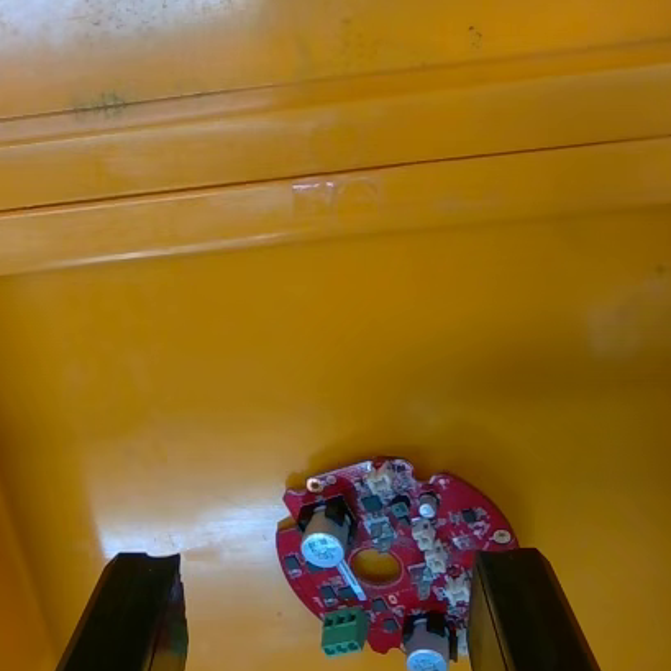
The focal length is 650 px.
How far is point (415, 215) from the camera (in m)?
0.146
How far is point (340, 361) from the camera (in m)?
0.229
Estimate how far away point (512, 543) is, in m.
0.233
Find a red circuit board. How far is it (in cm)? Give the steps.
Pixel: (465, 520)
Endpoints: (300, 491), (456, 590)
Size in pixels = √((456 - 300)² + (590 - 491)²) = 185 px
Actual size ≈ 6.9 cm
Distance from the camera = focal length × actual size / size in pixels = 650 × 6.9 / 185 = 24.2 cm
